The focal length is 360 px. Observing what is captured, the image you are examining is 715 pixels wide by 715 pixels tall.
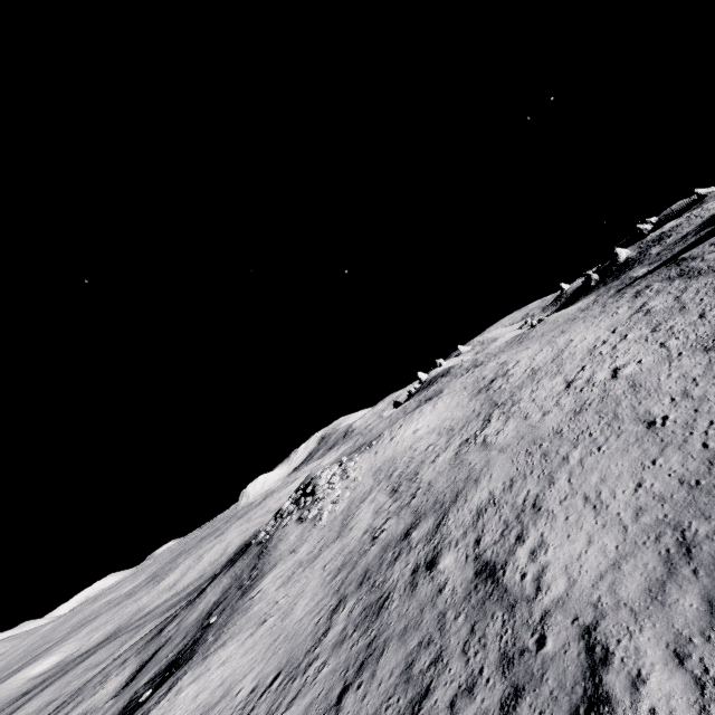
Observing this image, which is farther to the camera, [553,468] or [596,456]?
[553,468]

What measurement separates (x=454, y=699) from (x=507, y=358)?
41.1m

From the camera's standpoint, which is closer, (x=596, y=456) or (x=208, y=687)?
(x=596, y=456)

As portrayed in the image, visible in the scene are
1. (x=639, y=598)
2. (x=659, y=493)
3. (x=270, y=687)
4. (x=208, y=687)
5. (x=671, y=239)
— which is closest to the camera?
(x=639, y=598)

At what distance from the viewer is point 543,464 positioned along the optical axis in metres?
17.9

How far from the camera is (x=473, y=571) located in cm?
1423

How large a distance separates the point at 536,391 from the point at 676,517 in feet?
55.5

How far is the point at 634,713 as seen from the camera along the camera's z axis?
7.19 meters

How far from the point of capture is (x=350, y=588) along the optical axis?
18.8m

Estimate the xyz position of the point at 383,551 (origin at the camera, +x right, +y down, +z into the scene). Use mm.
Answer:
(1479, 10920, 20141)

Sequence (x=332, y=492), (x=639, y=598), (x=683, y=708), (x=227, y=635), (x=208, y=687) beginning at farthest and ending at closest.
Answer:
(x=332, y=492)
(x=227, y=635)
(x=208, y=687)
(x=639, y=598)
(x=683, y=708)

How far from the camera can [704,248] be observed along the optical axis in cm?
3322

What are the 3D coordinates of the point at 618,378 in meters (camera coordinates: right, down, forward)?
(15.36, 1.22, 21.05)

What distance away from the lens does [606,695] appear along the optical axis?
25.5ft

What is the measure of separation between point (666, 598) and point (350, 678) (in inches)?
419

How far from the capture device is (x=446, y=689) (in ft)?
33.8

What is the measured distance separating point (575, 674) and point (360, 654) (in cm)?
843

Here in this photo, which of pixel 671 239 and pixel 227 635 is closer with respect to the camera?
pixel 227 635

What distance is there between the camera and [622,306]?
32969 millimetres

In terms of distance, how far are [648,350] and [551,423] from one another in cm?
768

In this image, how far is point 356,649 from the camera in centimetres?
1430

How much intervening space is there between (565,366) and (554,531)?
17993 mm

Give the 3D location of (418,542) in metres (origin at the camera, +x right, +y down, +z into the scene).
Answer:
(3.18, 9.66, 18.69)
